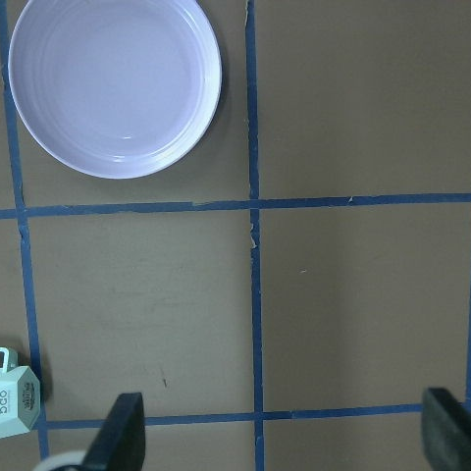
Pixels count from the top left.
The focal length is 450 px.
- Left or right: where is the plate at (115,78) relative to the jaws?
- That's left.
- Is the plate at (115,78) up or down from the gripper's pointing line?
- You'd move up.
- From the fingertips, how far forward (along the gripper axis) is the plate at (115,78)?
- 314 millimeters along the approach axis.
